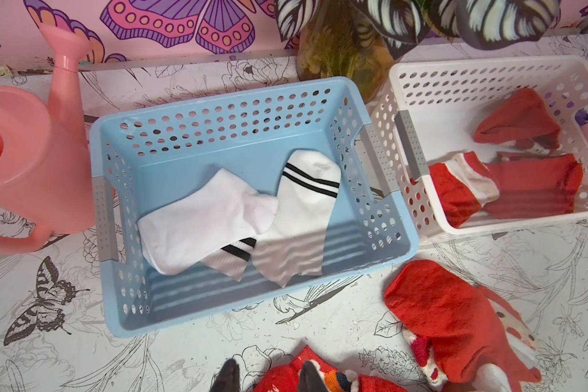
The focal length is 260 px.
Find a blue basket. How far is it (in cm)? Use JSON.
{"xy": [160, 149], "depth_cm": 33.0}
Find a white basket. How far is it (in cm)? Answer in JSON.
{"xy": [449, 94], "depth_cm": 38.2}
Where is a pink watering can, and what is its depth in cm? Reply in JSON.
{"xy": [5, 146], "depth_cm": 21.4}
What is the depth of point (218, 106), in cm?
29.6
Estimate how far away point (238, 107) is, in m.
0.30
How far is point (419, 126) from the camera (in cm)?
39.8
